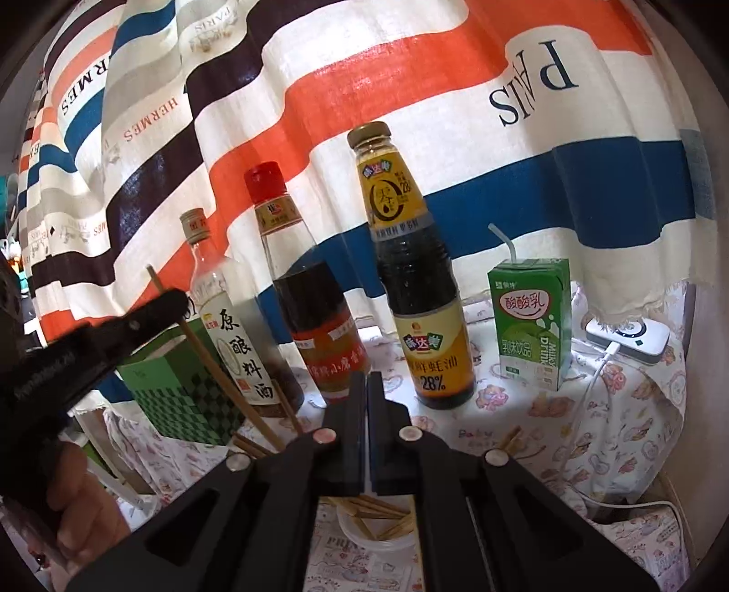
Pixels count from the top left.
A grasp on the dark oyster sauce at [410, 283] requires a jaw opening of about 6 cm.
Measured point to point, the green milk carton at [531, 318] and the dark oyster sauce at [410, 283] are 10 cm apart.
